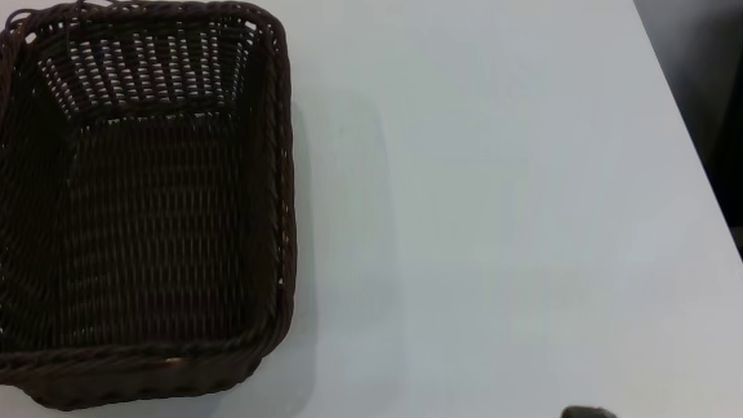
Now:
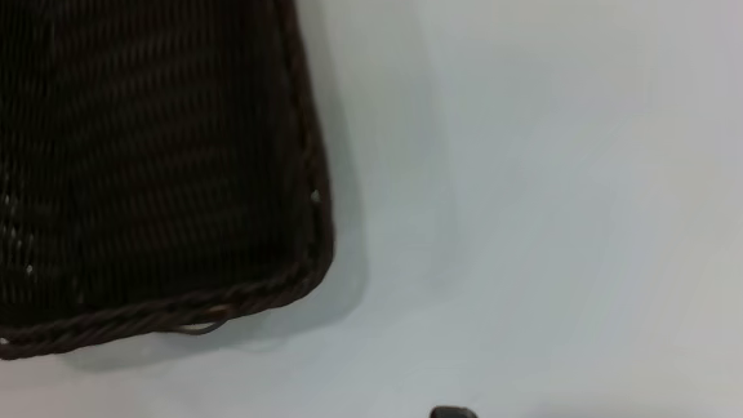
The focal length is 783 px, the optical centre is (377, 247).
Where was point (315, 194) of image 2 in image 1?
[281, 280]
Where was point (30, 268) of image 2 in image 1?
[2, 330]
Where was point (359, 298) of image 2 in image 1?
[304, 404]
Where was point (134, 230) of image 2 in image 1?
[105, 319]
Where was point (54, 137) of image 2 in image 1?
[54, 233]
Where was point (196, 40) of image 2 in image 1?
[199, 177]
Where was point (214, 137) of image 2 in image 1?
[198, 252]
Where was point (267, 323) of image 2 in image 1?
[212, 417]
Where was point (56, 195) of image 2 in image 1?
[41, 279]
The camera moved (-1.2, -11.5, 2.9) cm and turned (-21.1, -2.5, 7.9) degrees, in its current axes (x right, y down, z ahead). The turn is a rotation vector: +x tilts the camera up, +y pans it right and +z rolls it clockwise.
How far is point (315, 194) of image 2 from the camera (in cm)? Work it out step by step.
In image 1: (281, 280)
Lens distortion: small
Corrected for the turn = (281, 280) rotated by (21.1, 2.5, -7.9) degrees = (297, -5)
Parallax in y = -5 − 194 = -199 px
Pixels from centre = -5 − 247 = -252 px
Depth = (focal length × move down − pixels from centre × move ahead) / parallax = (783 × (-11.5) − (-252) × 2.9) / (-199) = (-9004.5 − (-730.8)) / (-199) = -8273.7 / (-199) = 41.6 cm
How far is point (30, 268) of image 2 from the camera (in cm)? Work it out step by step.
In image 1: (2, 330)
Lens distortion: small
Corrected for the turn = (2, 330) rotated by (21.1, 2.5, -7.9) degrees = (32, 88)
Parallax in y = 88 − 268 = -180 px
Pixels from centre = 88 − 247 = -159 px
Depth = (focal length × move down − pixels from centre × move ahead) / parallax = (783 × (-11.5) − (-159) × 2.9) / (-180) = (-9004.5 − (-461.1)) / (-180) = -8543.4 / (-180) = 47.5 cm
